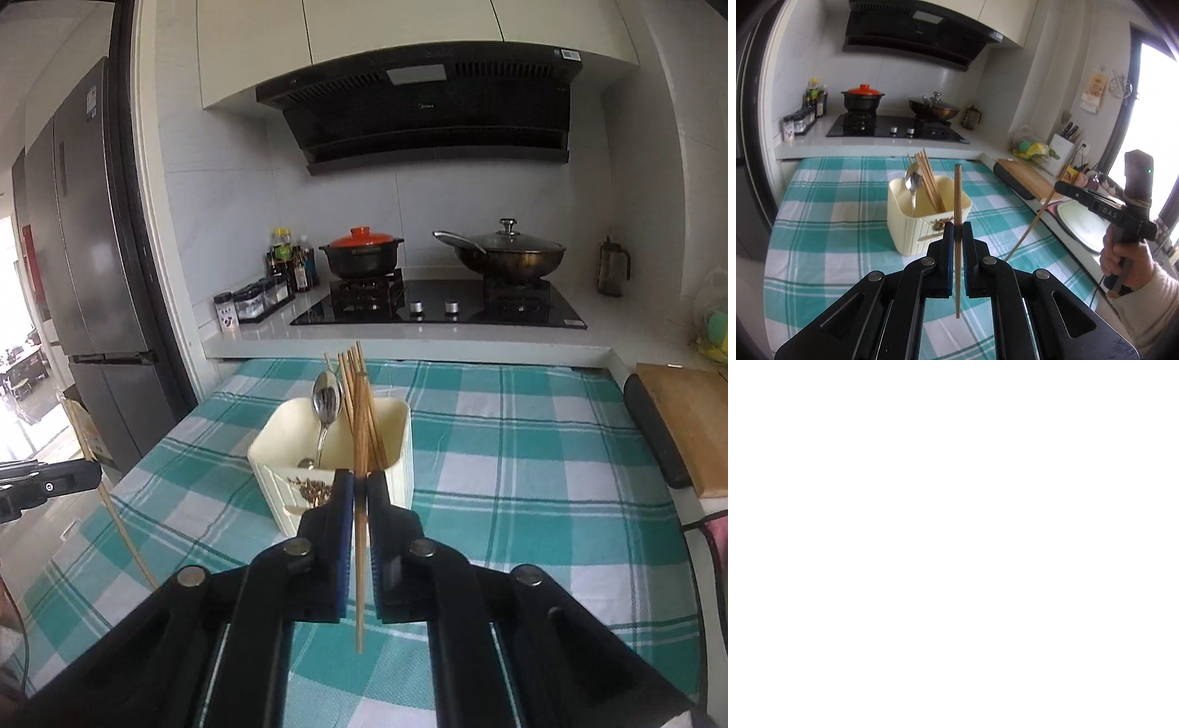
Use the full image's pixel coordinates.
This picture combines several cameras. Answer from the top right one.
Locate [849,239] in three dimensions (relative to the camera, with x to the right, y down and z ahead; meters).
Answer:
(-0.244, 0.128, 0.322)

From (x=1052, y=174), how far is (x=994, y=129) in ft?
1.602

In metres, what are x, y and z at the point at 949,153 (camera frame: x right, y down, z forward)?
(-0.032, -0.141, 0.807)

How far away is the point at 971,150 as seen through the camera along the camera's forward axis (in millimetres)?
865

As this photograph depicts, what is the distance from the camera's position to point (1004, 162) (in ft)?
2.612

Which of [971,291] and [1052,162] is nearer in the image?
[971,291]

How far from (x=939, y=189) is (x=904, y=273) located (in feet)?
1.197

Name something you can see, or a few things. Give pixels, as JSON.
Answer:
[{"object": "chopstick", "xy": [957, 194]}]

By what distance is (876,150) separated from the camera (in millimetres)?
631

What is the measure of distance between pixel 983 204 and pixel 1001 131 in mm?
656

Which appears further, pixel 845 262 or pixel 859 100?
pixel 859 100

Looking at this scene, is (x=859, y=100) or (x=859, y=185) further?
(x=859, y=100)

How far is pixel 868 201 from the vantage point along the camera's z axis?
0.445 metres

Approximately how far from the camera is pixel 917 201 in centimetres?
39.3

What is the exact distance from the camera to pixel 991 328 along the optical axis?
240 mm

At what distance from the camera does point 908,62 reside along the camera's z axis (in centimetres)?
91.5

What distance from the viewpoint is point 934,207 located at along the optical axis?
40.8 centimetres

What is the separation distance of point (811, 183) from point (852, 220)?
232mm
